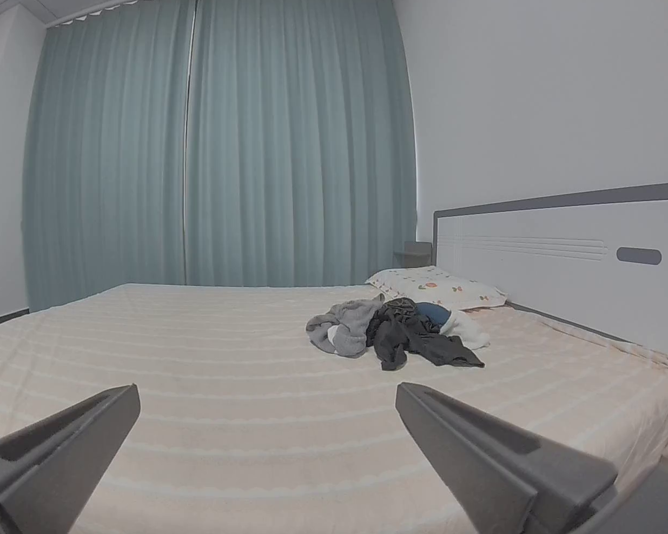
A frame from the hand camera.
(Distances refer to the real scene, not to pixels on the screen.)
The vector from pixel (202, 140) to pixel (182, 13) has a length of 1.230m.
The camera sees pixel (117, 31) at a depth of 1.420m.
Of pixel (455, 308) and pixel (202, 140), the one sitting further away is pixel (202, 140).
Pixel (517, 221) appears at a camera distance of 1.114m.
